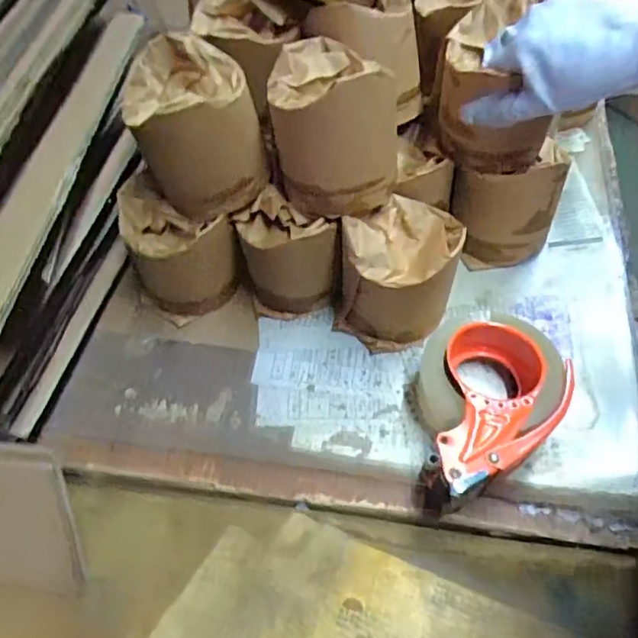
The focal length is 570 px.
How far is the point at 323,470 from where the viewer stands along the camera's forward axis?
48.6 centimetres

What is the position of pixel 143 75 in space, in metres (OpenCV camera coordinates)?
(-0.147, -0.204, 0.477)

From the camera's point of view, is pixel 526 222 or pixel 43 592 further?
pixel 526 222

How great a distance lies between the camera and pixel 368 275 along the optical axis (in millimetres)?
482

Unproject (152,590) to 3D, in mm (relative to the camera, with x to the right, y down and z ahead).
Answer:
(-131, 213, 447)

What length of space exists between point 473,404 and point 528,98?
24.0 cm

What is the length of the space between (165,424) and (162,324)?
4.42 inches

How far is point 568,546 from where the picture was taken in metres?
0.442

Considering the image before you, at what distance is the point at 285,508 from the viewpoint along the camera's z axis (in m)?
0.465

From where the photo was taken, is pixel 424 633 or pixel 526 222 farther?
pixel 526 222

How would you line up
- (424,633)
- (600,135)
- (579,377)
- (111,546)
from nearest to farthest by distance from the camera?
(424,633) < (111,546) < (579,377) < (600,135)

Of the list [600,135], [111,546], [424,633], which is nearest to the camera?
[424,633]

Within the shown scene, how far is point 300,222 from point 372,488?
238mm

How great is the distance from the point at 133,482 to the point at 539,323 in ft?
1.323

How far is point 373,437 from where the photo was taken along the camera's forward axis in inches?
19.66

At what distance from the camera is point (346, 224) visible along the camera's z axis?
1.599ft

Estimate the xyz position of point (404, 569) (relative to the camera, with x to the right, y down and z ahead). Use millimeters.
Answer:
(65, 192, 436)

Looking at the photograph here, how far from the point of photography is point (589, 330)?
0.548 meters

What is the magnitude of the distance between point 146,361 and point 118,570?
19.3 centimetres

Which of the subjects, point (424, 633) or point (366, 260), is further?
point (366, 260)

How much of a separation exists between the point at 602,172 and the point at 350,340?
1.274 ft

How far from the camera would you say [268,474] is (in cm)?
48.7

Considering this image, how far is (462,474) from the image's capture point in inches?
16.21
